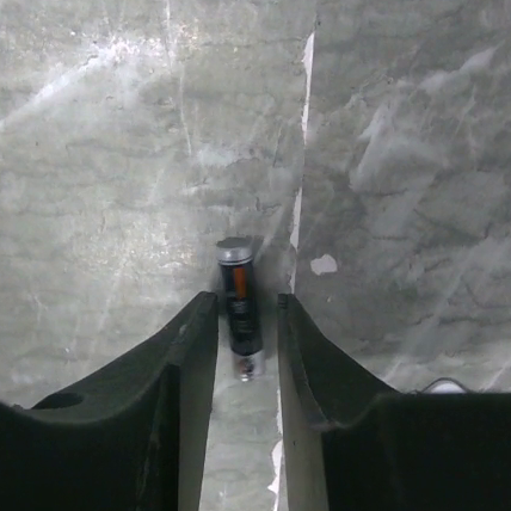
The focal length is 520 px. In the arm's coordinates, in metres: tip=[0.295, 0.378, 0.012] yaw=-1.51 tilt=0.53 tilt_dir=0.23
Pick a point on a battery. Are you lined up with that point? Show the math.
Battery: at (234, 254)
Going straight down, the gripper lands at: (243, 302)
Error right in the picture ≈ -0.002 m
Error up in the picture ≈ 0.015 m
Picture right, in the arm's axes = (cos(yaw), sin(yaw)) = (cos(-1.51), sin(-1.51)) = (0.061, -0.998)
Picture up, in the arm's axes = (-sin(yaw), cos(yaw)) = (0.998, 0.061)
Move = error right × picture right + error up × picture up = -0.002 × (0.061, -0.998) + 0.015 × (0.998, 0.061) = (0.015, 0.003) m
Goal = tip + move = (0.295, 0.378) + (0.015, 0.003) = (0.310, 0.381) m
Distance to move = √(0.015² + 0.003²) = 0.015 m
Lined up (within 0.02 m)? 0.015 < 0.02, so yes
